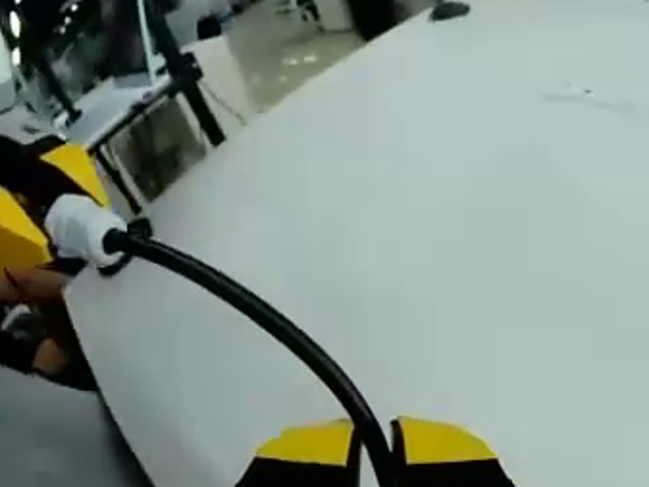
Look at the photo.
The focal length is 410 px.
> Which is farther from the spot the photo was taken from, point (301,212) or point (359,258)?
point (301,212)
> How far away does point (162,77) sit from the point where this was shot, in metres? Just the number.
0.562
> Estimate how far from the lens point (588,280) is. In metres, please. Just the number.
0.245
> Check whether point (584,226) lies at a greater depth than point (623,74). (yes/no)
No.
